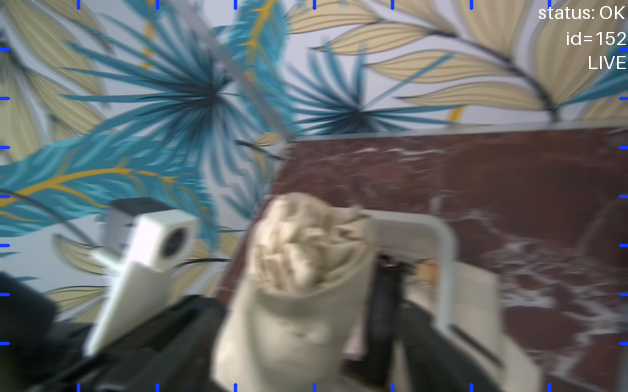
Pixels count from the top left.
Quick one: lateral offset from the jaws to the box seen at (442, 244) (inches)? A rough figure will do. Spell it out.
right: six inches
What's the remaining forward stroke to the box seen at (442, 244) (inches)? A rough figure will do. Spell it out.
five inches
